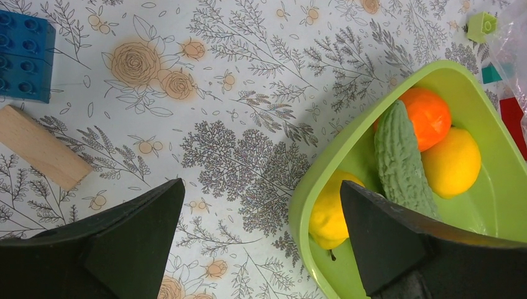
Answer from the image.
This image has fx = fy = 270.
<question>In relation to the yellow fruit located at (x=328, y=228), is the blue brick located at (x=24, y=71) right or left in the image? Format: JSON</question>
<answer>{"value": "left"}</answer>
<question>Which way along the image's horizontal axis does the wooden block located at (x=24, y=136) need to go to meet the yellow fruit located at (x=328, y=228)? Reply with left or right. Format: JSON</question>
<answer>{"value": "right"}</answer>
<question>Taking the wooden block located at (x=24, y=136) as the starting point, is the yellow fruit located at (x=328, y=228) up or down in the frame? Format: JSON</question>
<answer>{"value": "down"}</answer>
<question>From the blue brick located at (x=24, y=71), is the yellow fruit located at (x=328, y=228) down or up in the frame? Format: JSON</question>
<answer>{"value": "down"}</answer>
